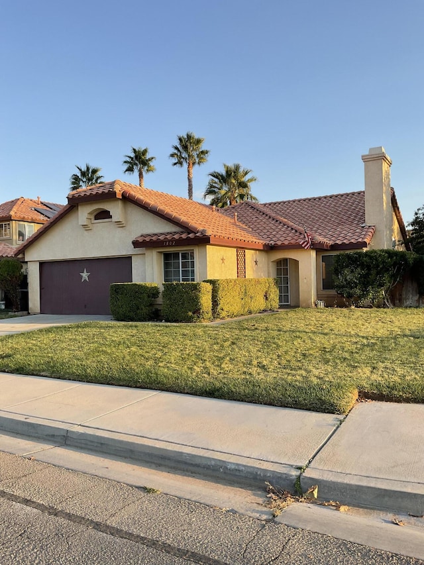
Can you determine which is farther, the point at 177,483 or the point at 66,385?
the point at 66,385

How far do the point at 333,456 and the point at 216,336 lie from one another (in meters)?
6.82

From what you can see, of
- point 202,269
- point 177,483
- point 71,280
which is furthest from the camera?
point 71,280

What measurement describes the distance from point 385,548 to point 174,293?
12.5 metres

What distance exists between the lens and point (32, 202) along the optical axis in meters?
34.7

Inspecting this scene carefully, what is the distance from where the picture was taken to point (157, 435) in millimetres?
5324

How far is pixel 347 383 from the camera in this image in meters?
6.82

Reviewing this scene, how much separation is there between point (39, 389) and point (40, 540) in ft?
14.2

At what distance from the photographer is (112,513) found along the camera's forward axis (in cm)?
389

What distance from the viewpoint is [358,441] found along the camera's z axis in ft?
16.3

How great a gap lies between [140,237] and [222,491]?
558 inches

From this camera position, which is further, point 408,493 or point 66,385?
point 66,385

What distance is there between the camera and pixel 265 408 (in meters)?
6.22

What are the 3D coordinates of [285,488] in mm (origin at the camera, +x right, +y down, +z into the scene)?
(651, 1831, 4250)

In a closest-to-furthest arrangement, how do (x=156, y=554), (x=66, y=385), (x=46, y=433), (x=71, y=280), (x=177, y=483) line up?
1. (x=156, y=554)
2. (x=177, y=483)
3. (x=46, y=433)
4. (x=66, y=385)
5. (x=71, y=280)

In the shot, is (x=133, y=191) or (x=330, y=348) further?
(x=133, y=191)

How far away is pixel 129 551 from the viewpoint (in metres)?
3.34

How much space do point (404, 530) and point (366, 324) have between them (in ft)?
33.0

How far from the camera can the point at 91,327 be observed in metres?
13.7

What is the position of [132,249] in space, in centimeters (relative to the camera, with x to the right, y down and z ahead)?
(-304, -127, 1834)

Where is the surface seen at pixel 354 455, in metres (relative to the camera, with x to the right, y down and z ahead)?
(1.37, 1.67, 4.62)

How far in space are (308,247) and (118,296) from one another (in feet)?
24.9

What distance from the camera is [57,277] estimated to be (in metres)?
20.4
